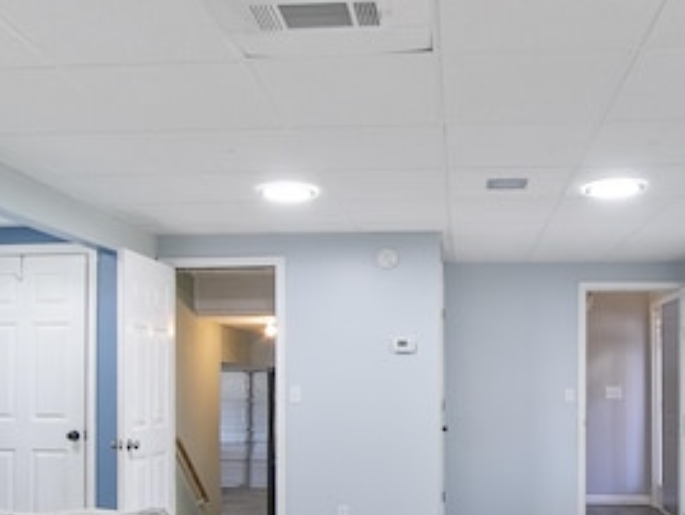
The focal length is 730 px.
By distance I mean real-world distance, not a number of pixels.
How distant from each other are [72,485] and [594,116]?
12.3 feet

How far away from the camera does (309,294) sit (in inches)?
205

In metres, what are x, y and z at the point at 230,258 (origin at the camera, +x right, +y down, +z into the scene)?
(-0.76, 0.04, 5.39)

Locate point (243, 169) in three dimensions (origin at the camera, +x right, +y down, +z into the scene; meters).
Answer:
(-0.45, -0.40, 3.73)

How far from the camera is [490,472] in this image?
6.01 metres

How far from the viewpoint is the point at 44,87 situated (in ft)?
9.29

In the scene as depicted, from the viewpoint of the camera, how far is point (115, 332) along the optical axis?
15.5ft

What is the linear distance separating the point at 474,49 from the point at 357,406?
3.19 metres

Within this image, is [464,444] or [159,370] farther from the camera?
[464,444]

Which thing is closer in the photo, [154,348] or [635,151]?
[635,151]

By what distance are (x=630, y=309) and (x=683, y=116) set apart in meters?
5.35

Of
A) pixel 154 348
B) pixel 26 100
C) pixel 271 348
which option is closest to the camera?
pixel 26 100

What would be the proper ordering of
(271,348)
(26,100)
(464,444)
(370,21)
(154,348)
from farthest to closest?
(271,348)
(464,444)
(154,348)
(26,100)
(370,21)

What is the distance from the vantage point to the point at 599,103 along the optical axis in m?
2.69

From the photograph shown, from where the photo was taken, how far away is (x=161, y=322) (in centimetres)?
521

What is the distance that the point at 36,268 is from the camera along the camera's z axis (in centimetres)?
490

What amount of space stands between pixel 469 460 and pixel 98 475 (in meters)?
3.01

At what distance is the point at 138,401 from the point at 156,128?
2.20m

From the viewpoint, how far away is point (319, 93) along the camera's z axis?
274 cm

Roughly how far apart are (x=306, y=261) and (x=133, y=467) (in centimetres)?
177

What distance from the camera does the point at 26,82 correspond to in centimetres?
280

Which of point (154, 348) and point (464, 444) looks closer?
point (154, 348)

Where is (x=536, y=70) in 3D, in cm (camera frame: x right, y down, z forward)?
(65, -60, 245)
